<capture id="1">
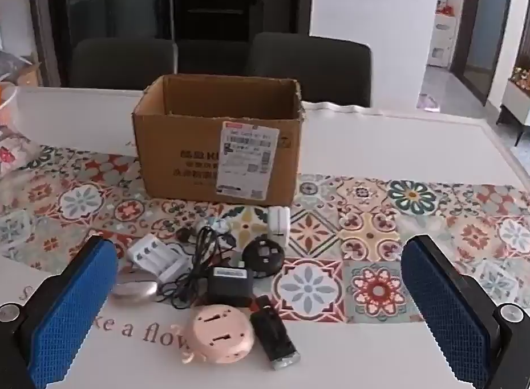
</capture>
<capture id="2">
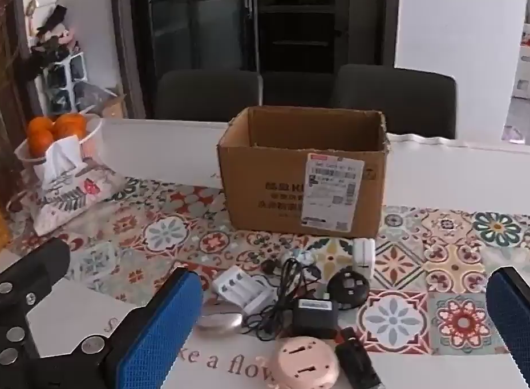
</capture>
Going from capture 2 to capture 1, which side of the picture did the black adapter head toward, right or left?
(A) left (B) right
(A) left
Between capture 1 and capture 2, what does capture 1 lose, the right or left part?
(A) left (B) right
(A) left
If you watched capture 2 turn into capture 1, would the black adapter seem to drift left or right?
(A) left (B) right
(A) left
